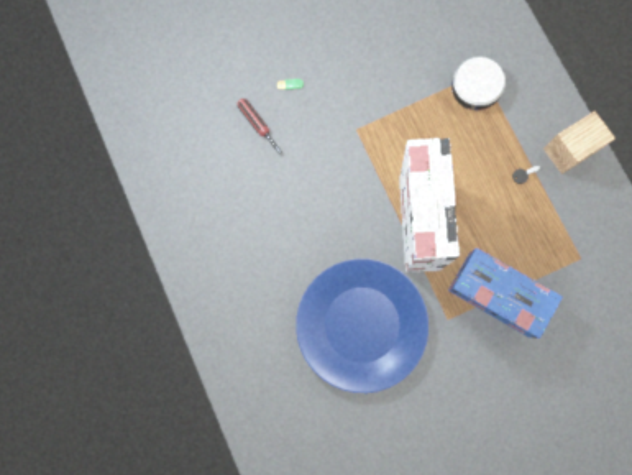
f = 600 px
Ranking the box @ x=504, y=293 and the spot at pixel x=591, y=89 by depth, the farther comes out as the spot at pixel x=591, y=89.
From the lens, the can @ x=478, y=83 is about 97.7 cm away.
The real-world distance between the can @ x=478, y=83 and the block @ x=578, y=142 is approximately 18.6 cm.
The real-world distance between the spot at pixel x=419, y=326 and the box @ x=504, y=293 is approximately 14.2 cm.
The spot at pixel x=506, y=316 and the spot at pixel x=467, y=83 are 38.3 cm apart.
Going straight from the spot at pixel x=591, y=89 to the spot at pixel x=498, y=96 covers 86.1 cm.
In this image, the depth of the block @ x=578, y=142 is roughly 90.5 cm.
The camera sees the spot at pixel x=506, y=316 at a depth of 89.0 cm.
